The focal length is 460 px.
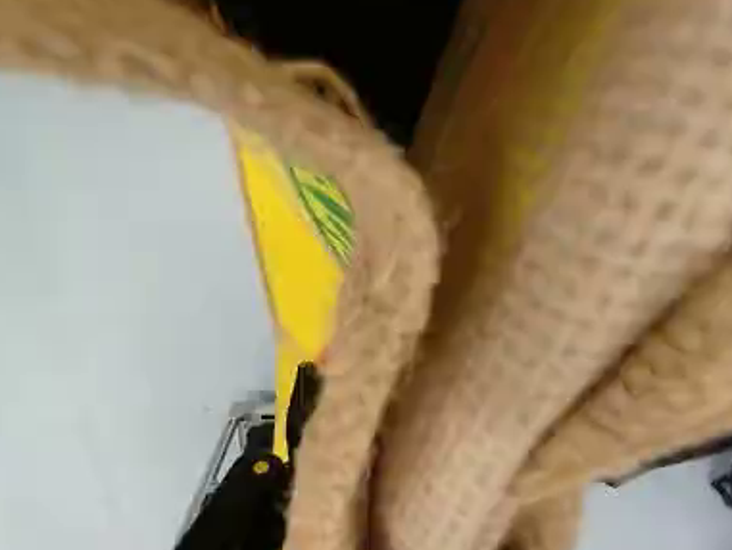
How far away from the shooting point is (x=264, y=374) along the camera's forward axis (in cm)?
106.4

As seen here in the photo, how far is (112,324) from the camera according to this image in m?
1.027

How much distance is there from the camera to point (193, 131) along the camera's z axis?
887 millimetres

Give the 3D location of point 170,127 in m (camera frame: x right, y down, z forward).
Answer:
(-0.381, -0.285, 0.887)

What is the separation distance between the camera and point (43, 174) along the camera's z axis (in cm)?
91.7

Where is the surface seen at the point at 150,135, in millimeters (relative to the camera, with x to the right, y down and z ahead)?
(-421, -272, 892)

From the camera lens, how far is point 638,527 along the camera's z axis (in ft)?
4.059

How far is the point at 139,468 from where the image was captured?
3.794ft

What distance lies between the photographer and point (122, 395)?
3.567 feet

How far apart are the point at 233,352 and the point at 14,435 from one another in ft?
2.024

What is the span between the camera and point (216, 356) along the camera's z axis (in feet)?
3.453

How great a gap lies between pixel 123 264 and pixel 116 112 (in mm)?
311

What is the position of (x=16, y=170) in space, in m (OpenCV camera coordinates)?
(-0.707, -0.211, 0.914)

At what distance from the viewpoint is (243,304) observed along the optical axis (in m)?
1.011
